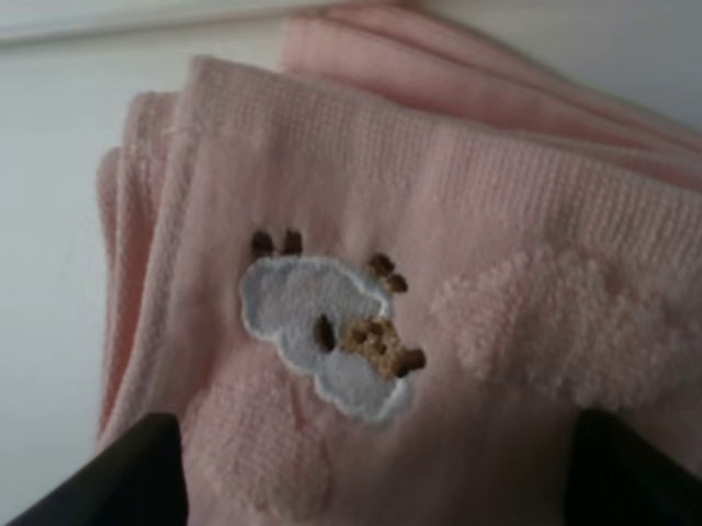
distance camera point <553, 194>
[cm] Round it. 11 cm
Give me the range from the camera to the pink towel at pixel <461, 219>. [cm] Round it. 12 cm
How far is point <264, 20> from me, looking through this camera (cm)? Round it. 18 cm
